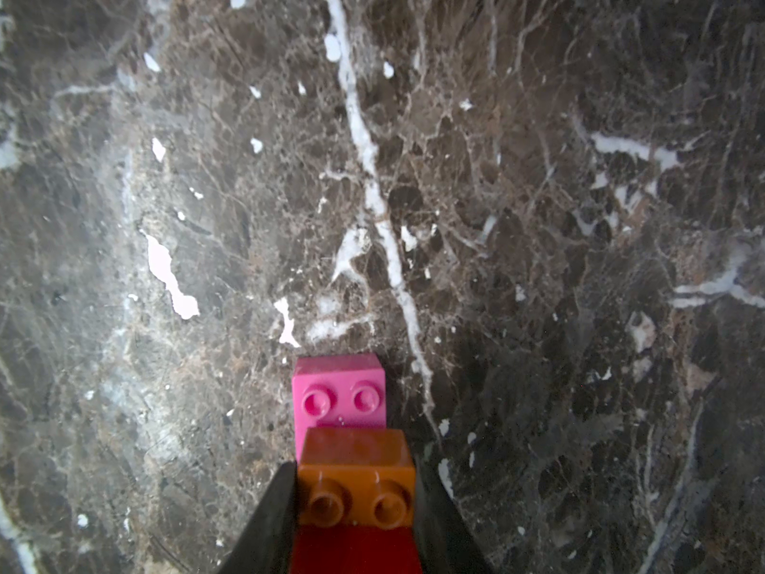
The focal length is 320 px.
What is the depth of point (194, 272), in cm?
11.9
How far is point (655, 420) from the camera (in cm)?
14.5
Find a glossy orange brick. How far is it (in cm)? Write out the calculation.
Location: (355, 467)
Endpoints: (297, 476), (414, 479)
Size in pixels = sqrt((414 - 297)**2 + (479 - 476)**2) = 117 px
Actual size ~ 3.1 cm
Depth = focal length * actual size / size in pixels = 320 * 3.1 / 117 = 8.5 cm
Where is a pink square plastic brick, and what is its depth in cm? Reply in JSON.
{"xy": [340, 385], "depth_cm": 10.8}
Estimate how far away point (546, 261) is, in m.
0.131
